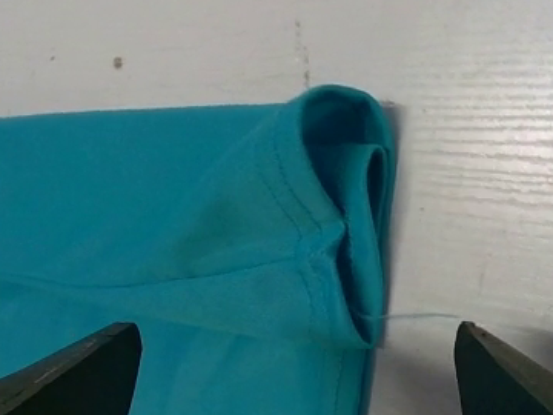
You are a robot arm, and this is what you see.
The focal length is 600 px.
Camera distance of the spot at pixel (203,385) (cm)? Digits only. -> 25.0
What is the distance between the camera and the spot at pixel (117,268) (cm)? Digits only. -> 27.6
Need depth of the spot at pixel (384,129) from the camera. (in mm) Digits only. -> 189
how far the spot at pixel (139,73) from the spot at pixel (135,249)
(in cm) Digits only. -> 8.0
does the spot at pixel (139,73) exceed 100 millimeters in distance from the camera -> yes
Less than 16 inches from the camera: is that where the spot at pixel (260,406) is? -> yes
